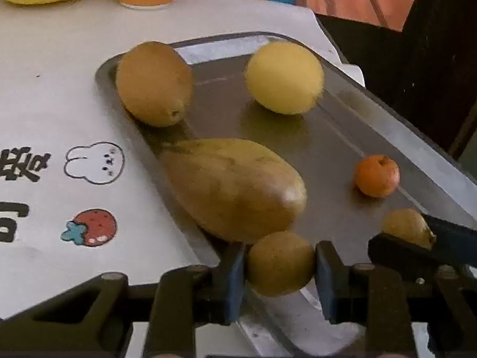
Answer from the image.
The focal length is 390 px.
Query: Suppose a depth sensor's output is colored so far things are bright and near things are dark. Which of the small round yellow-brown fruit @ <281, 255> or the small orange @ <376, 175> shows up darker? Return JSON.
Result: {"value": "the small round yellow-brown fruit"}
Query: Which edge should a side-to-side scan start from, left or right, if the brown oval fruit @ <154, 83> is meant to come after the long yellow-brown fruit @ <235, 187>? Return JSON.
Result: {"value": "right"}
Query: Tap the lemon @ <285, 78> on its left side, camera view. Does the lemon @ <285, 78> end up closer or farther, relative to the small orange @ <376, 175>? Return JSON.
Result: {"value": "closer"}
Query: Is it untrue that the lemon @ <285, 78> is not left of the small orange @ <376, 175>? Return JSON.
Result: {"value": "yes"}
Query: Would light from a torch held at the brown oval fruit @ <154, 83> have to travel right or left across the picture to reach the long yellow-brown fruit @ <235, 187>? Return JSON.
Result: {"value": "right"}
